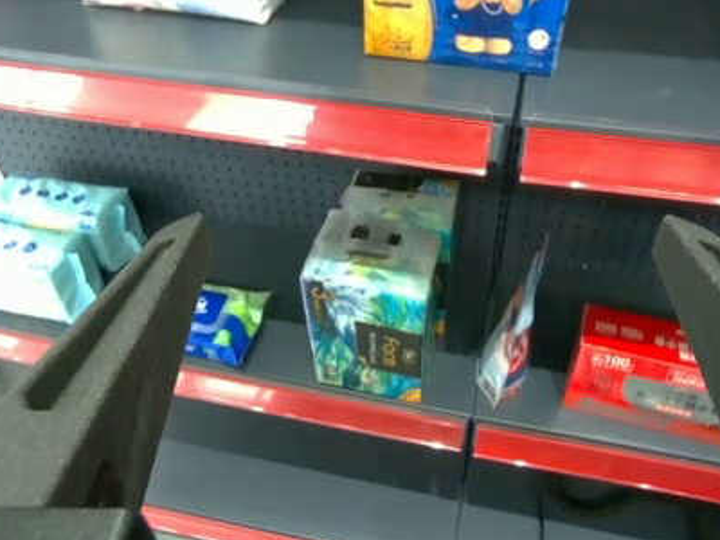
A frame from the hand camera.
Operator: From the camera's point of view, is the spot at (719, 166) or the spot at (436, 263) farther away? Answer in a sentence.
Robot: The spot at (436, 263) is the more distant one.
Operator: is the camera less than 140 centimetres away from the spot at (296, 456)
Return a boolean.
Robot: true
Operator: Is the spot at (337, 373) less than 200 centimetres away from where the picture was taken? Return a boolean.
Robot: true
